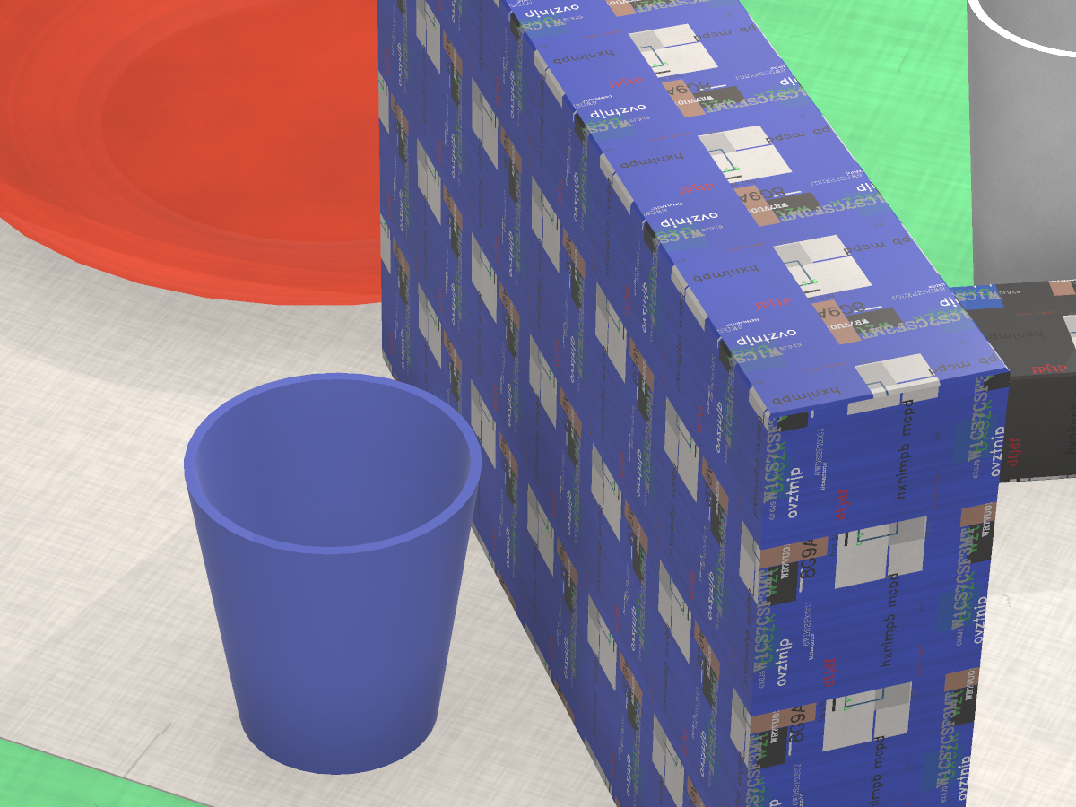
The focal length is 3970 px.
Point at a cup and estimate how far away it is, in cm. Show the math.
Position in the image: (342, 613)
Edge pixels: (279, 761), (348, 373)
Size in pixels = √((348 - 279)² + (761 - 373)²) = 394 px
Real size ≈ 10.7 cm
Distance from the camera = focal length · real size / size in pixels = 3970 · 10.7 / 394 = 107.8 cm
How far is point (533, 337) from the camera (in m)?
1.060
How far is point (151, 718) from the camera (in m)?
1.094
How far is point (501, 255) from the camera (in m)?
1.075
